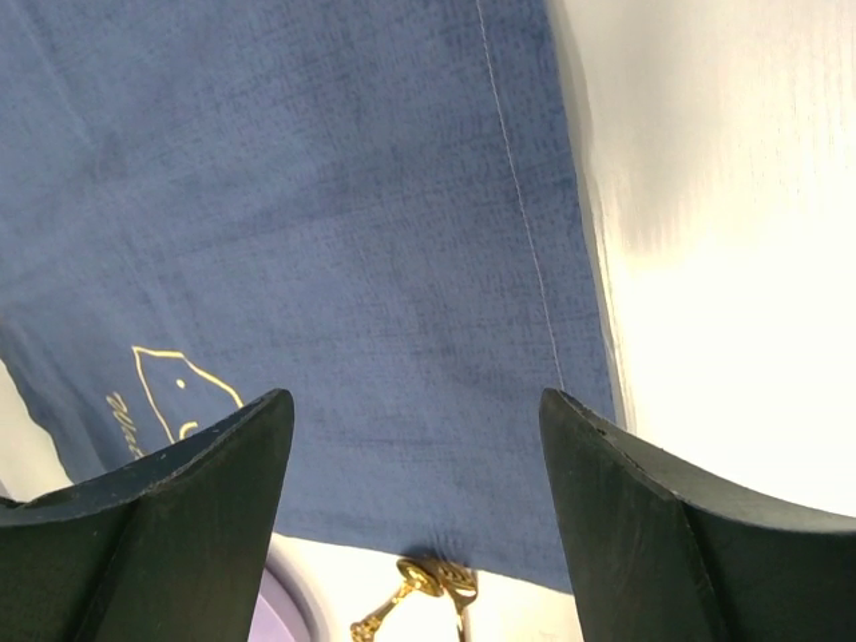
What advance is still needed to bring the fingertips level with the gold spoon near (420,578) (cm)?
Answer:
0.7 cm
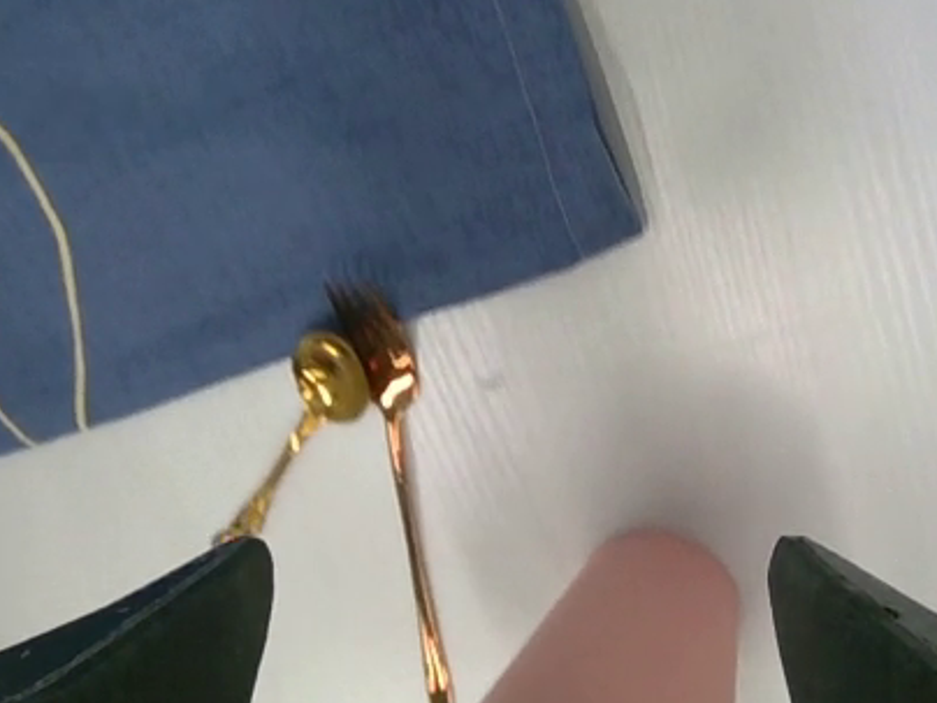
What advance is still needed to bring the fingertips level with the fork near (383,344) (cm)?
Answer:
15.1 cm
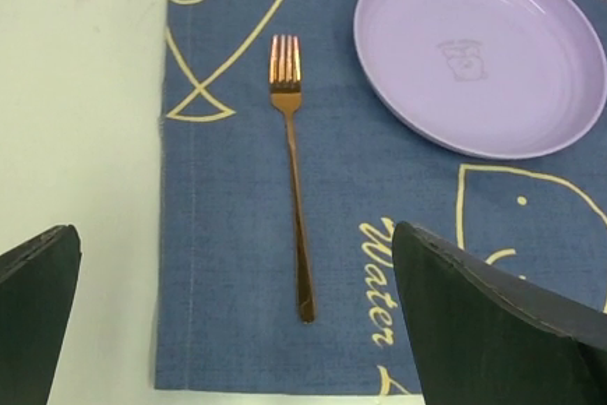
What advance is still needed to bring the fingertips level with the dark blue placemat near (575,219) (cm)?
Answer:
14.1 cm
